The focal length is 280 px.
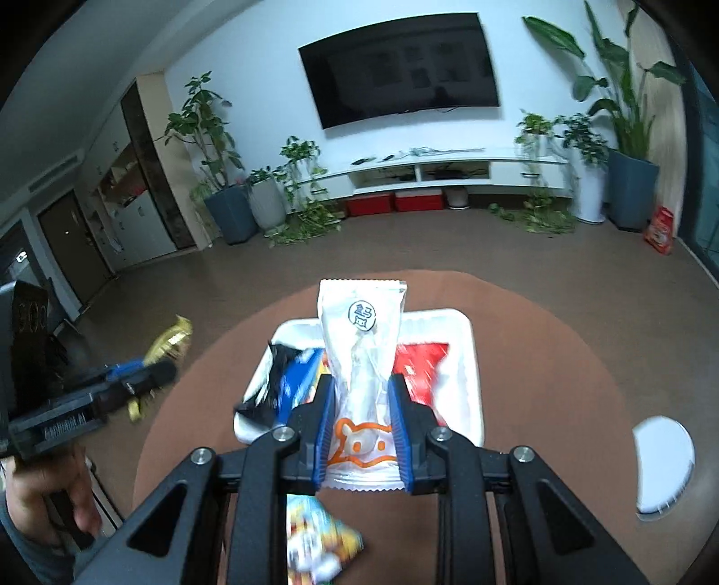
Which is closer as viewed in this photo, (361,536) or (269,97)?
(361,536)

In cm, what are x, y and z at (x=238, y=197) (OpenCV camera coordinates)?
(-103.8, -97.2, 203.2)

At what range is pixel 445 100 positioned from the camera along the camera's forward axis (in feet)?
4.705

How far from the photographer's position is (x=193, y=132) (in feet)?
5.101

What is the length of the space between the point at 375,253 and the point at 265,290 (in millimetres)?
694

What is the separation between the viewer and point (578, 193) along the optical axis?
1289mm

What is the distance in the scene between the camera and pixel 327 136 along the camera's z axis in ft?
5.987

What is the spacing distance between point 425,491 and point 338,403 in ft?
0.159

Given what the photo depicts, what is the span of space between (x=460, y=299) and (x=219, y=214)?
93.78 inches

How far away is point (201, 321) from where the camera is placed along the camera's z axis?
4.997 ft

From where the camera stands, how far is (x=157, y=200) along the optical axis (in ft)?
7.371

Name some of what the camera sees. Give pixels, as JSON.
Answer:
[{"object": "clear pack", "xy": [362, 342]}]

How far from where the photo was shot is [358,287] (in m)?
0.125

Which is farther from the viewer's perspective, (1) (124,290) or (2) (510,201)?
(1) (124,290)

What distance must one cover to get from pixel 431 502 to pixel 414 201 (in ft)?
6.494

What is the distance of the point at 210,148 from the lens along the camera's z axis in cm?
183.8

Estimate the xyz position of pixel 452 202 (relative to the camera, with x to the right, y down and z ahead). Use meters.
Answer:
(0.661, -0.797, 1.808)

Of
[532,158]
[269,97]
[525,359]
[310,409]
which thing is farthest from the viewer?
[269,97]
